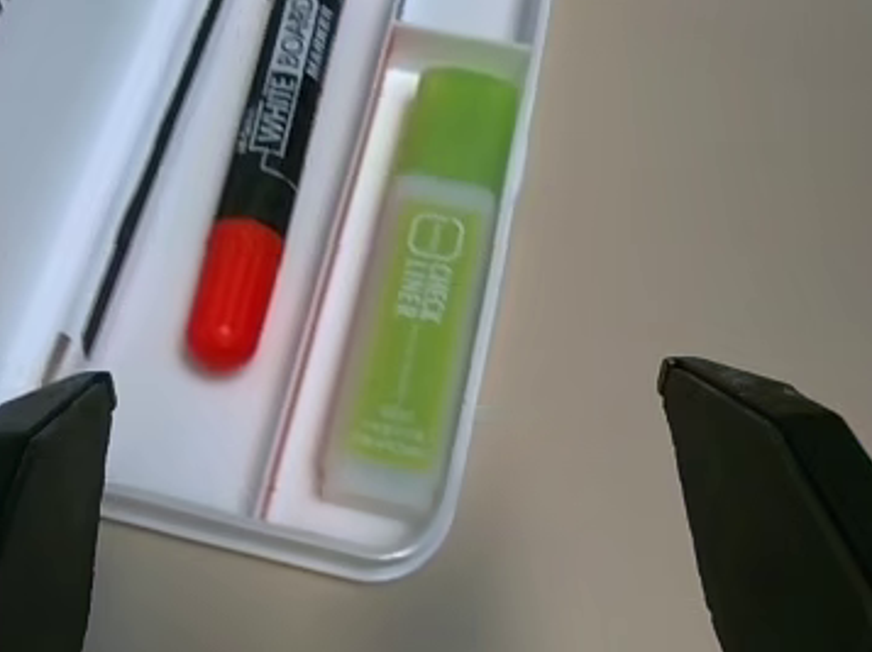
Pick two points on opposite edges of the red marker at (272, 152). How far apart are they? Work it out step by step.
True size ≈ 1.6 cm
Edge pixels: (235, 144), (302, 160)
Size in the image = √((302 − 235)² + (160 − 144)²) = 69 px
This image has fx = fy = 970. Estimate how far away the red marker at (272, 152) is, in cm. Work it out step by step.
Depth = focal length × true size ÷ size in the image = 970 × 1.6 ÷ 69 = 22.5 cm
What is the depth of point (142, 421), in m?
0.206
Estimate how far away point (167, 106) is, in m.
0.237
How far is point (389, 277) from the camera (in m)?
0.219
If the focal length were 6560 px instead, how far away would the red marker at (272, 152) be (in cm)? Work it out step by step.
Depth = focal length × true size ÷ size in the image = 6560 × 1.6 ÷ 69 = 152.1 cm
